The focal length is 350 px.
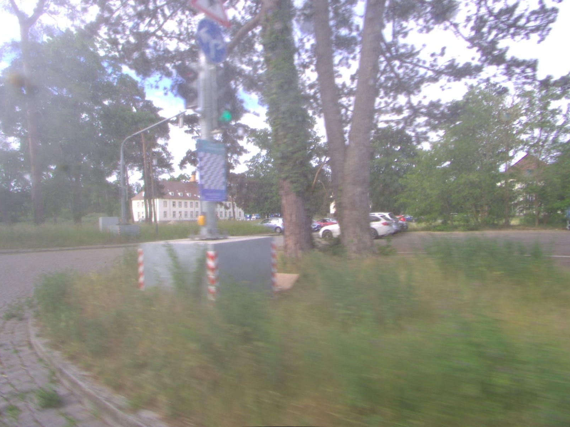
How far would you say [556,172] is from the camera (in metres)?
21.7

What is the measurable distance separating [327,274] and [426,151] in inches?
915

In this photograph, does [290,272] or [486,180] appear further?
[486,180]

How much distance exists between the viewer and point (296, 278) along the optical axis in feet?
20.7

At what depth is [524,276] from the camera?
5154 mm

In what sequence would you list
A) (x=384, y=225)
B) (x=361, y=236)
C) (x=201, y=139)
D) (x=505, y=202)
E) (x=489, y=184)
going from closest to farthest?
(x=201, y=139)
(x=361, y=236)
(x=384, y=225)
(x=489, y=184)
(x=505, y=202)

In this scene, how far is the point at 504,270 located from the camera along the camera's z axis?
203 inches

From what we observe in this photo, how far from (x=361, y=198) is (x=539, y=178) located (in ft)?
75.2

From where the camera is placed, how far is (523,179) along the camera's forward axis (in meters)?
23.1

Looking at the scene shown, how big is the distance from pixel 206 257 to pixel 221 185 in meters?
1.37

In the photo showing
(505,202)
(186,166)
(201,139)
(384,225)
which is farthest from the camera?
(186,166)

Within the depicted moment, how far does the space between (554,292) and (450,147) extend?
23.0m

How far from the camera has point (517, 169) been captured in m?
25.7

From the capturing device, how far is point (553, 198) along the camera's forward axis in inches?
986

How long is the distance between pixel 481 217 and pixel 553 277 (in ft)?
70.4

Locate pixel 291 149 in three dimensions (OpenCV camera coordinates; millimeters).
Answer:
(148, -1343, 7688)

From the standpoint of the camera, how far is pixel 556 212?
2363 cm

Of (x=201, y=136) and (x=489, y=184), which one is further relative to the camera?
(x=489, y=184)

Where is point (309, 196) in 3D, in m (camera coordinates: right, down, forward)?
(0.56, -0.36, 7.88)

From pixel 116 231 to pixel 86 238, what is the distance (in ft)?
5.58

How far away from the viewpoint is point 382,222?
66.4 feet

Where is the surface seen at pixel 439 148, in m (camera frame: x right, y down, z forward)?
(10.57, -4.29, 24.10)

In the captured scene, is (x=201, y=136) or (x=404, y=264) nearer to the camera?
(x=201, y=136)
